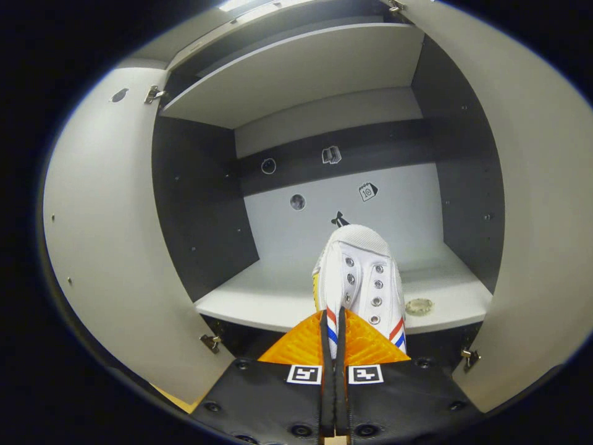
Between the shoe cabinet seen at (461, 185) and the white sneaker seen at (359, 278), the lens is nearest to the white sneaker.
The segment joining the shoe cabinet seen at (461, 185) and the white sneaker seen at (359, 278) has a length of 25cm.
The distance from the camera to the spot at (244, 192) is 53cm.
From the camera's viewpoint, the closer of the spot at (259, 127) and the spot at (362, 248) is the spot at (362, 248).
From the lens, the spot at (463, 125) is about 16cm away.
